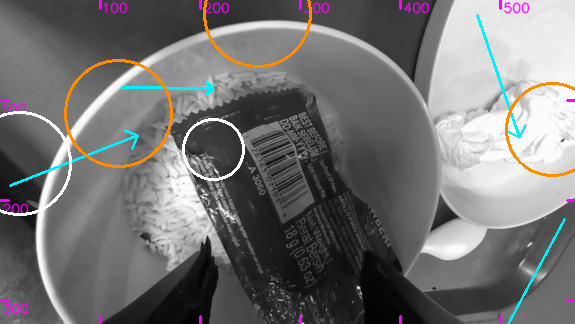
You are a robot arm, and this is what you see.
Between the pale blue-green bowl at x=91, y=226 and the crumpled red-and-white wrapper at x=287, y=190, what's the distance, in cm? 6.1 centimeters
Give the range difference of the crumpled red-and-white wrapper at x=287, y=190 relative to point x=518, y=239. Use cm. -12.9 centimeters
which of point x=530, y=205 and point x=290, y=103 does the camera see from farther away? point x=530, y=205
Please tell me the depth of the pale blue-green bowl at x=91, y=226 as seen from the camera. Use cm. 8.8 centimeters
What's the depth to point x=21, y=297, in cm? 9.2 centimeters
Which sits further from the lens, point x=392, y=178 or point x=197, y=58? point x=392, y=178
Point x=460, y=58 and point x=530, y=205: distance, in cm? 11.3 centimeters
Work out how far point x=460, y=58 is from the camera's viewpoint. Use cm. 14.3 centimeters
